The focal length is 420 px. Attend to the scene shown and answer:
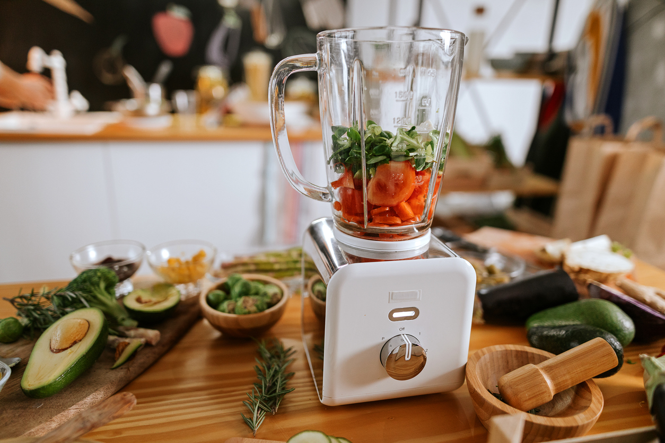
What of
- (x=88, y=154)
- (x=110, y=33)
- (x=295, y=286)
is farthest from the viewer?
(x=110, y=33)

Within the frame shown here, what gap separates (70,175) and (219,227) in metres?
0.69

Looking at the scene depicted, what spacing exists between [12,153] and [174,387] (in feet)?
5.58

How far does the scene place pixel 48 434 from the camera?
47cm

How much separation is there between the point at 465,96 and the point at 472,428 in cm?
268

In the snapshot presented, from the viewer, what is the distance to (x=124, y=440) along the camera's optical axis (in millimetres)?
560

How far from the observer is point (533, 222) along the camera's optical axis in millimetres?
2422

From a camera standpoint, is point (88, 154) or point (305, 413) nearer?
point (305, 413)

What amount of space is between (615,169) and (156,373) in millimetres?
1787

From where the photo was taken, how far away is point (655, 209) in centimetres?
154

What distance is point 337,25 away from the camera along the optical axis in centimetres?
254

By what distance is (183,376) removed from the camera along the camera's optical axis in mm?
689

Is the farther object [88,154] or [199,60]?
[199,60]

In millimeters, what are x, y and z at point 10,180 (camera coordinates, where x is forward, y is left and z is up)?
(1838, 1394, 176)

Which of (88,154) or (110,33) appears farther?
(110,33)

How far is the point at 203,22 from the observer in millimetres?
2367

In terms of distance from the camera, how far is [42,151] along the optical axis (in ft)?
6.06

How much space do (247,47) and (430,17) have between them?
116cm

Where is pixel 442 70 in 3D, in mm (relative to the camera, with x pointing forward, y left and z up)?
(637, -164, 227)

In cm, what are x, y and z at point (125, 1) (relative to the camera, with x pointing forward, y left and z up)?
(224, 109, 116)

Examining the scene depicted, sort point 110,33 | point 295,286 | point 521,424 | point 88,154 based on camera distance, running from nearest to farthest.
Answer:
point 521,424 < point 295,286 < point 88,154 < point 110,33

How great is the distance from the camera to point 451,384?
25.7 inches

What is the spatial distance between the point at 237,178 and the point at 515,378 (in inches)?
68.0
